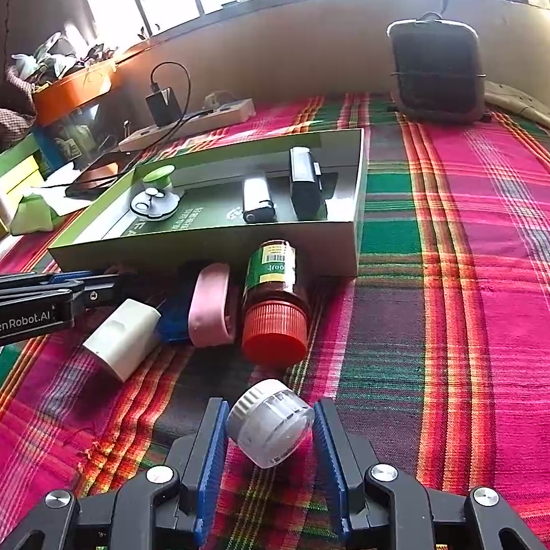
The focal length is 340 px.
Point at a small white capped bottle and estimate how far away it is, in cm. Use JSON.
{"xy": [269, 428], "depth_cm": 10.6}
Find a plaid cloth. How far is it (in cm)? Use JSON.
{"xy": [521, 283], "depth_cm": 14.8}
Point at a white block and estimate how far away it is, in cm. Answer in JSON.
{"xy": [124, 339], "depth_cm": 16.7}
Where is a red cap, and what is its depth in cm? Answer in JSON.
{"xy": [275, 305], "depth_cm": 14.2}
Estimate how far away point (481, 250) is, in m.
0.170
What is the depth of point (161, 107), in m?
0.500
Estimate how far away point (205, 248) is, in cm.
19.5
